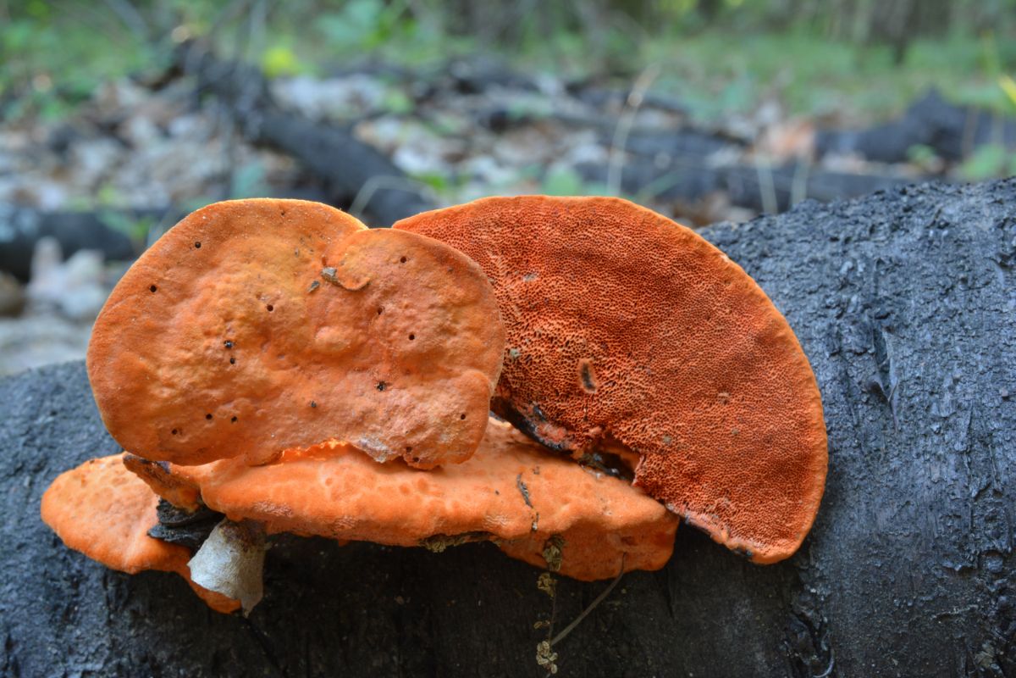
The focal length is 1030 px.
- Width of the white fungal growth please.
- 0.009 m.
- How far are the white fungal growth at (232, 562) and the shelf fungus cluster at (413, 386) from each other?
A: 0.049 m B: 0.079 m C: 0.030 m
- C
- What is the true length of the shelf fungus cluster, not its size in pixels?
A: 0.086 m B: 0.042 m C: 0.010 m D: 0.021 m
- A
